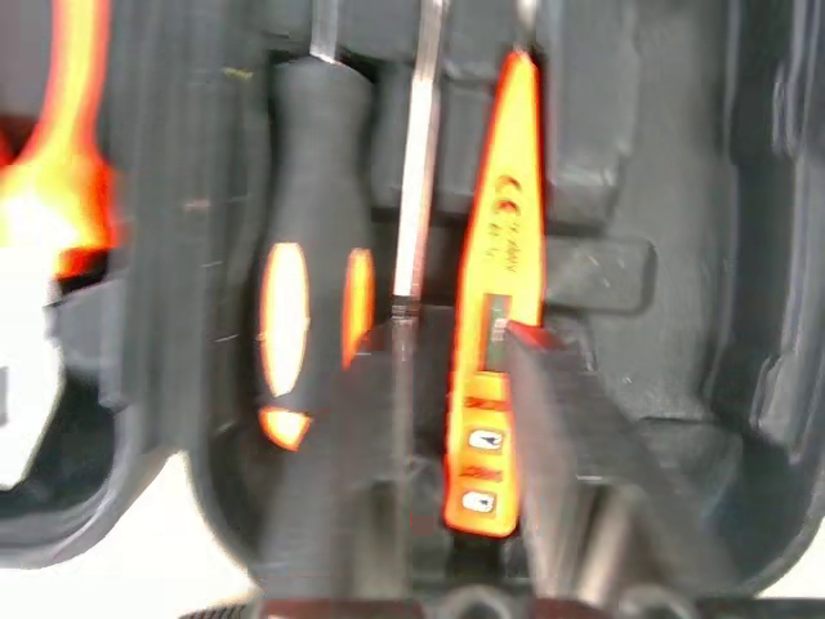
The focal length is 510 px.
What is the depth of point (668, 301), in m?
0.128
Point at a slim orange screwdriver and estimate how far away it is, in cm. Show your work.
Position in the image: (503, 270)
Endpoints: (464, 263), (544, 271)
Size in the image = sqrt((544 - 464)^2 + (271 - 263)^2) = 80 px
Physical size: about 1.7 cm
Depth = focal length * physical size / size in the image = 510 * 1.7 / 80 = 10.8 cm
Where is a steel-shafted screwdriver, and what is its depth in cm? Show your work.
Position in the image: (316, 276)
Endpoints: (270, 225), (370, 225)
Size in the image = 370 - 270 = 100 px
Physical size: about 2.1 cm
Depth = focal length * physical size / size in the image = 510 * 2.1 / 100 = 10.7 cm
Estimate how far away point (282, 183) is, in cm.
10.6
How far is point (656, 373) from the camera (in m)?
0.128
